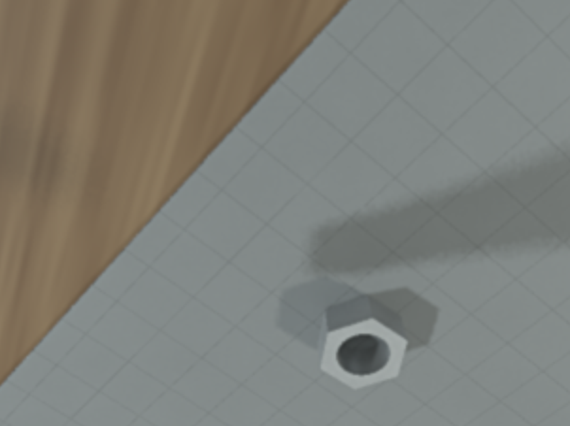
From the camera's point of view, is point x=357, y=65 or point x=404, y=425 farther away? point x=404, y=425
For point x=529, y=425 and point x=546, y=121, whose distance to the camera is larger? point x=529, y=425
How far away does the nut located at x=365, y=359 sit from the point where this was shot? about 5.4 inches
Distance from camera to point x=110, y=398: does it exceed 8 inches? True or false? false
